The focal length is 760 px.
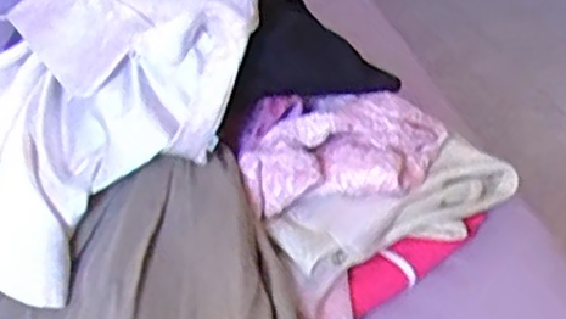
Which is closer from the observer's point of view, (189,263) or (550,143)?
(189,263)

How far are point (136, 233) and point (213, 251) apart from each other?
0.222 ft

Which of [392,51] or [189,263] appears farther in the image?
[392,51]

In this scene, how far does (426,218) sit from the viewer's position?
2.270ft

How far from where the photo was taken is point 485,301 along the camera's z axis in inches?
27.68

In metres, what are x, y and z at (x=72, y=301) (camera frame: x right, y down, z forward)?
(-0.182, 0.122, 0.666)

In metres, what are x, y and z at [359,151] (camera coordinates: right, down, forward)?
(0.070, -0.007, 0.702)

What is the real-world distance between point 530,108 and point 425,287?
142.1 cm

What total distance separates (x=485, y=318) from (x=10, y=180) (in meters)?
0.460

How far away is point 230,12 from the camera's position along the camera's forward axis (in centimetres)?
65.1

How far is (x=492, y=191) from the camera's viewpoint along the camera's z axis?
0.734 metres

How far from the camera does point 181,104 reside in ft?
2.111

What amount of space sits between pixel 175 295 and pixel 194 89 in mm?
174

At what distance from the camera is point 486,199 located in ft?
2.385

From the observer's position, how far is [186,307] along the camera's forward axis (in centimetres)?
59.8

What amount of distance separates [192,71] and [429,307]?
0.962ft

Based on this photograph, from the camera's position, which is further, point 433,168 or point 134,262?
point 433,168

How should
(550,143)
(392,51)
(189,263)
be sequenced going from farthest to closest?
(550,143), (392,51), (189,263)

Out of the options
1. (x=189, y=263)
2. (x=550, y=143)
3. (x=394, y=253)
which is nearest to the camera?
(x=189, y=263)

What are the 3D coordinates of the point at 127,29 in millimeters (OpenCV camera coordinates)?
(-140, -116, 680)

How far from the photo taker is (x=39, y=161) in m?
0.667

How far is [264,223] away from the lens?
0.682m

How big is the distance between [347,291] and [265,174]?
0.123 m
